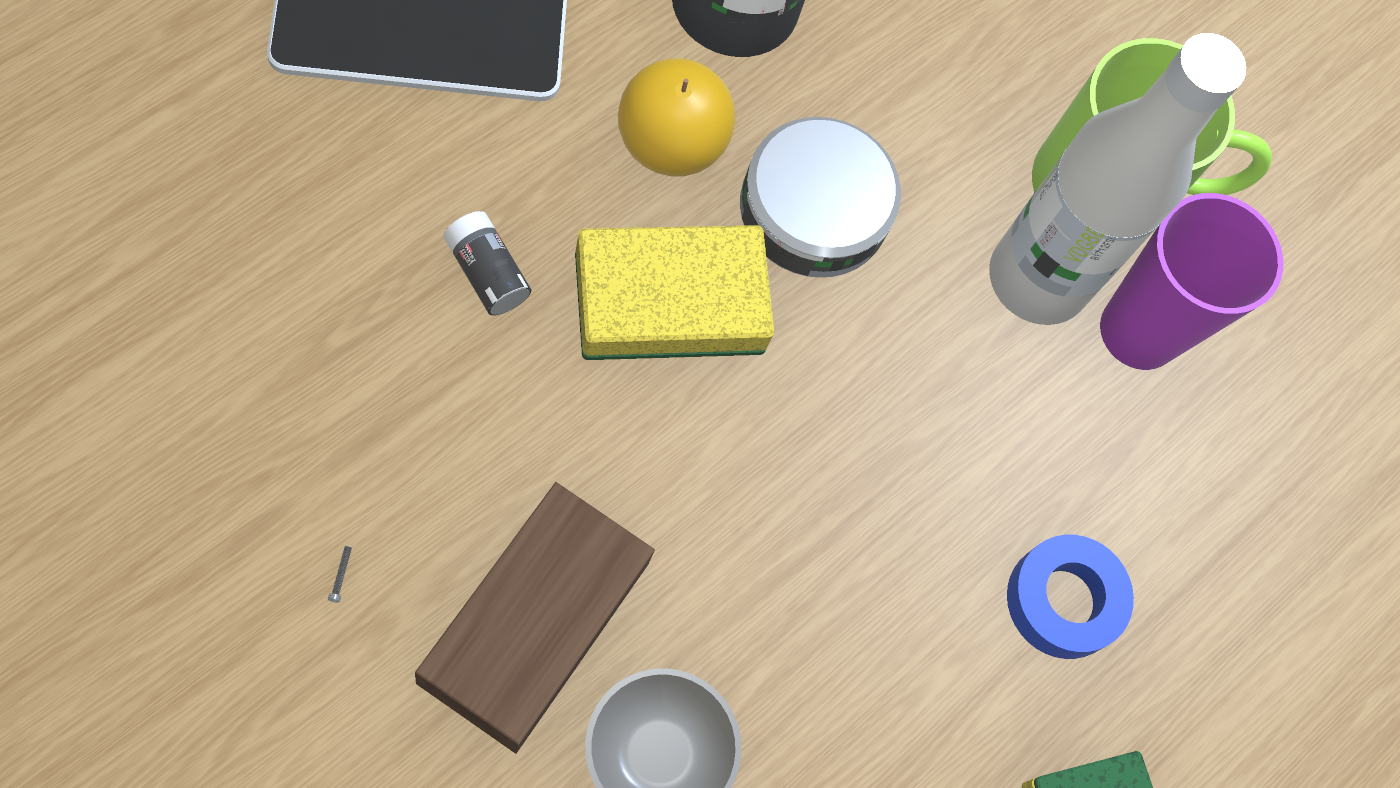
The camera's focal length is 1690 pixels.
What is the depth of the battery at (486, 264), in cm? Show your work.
Physical span: about 5.5 cm
Opposite edges: (459, 218), (513, 308)
Span in pixels = sqrt((513 - 459)^2 + (308 - 218)^2) = 105 px
Distance = focal length * physical span / span in pixels = 1690 * 5.5 / 105 = 88.5 cm
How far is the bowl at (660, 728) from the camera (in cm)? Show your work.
Physical span: about 7.3 cm
Opposite edges: (587, 728), (738, 728)
Span in pixels = 738 - 587 = 151 px
Distance = focal length * physical span / span in pixels = 1690 * 7.3 / 151 = 81.7 cm
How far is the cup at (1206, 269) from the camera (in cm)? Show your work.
Physical span: about 11.3 cm
Opposite edges: (1123, 363), (1258, 213)
Span in pixels = sqrt((1258 - 1123)^2 + (363 - 213)^2) = 202 px
Distance = focal length * physical span / span in pixels = 1690 * 11.3 / 202 = 94.5 cm
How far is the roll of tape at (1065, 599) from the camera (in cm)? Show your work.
Physical span: about 6.6 cm
Opposite edges: (1019, 630), (1121, 563)
Span in pixels = sqrt((1121 - 1019)^2 + (630 - 563)^2) = 122 px
Distance = focal length * physical span / span in pixels = 1690 * 6.6 / 122 = 91.4 cm
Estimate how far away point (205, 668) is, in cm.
81.6
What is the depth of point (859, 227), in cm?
90.8
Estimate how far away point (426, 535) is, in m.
0.853
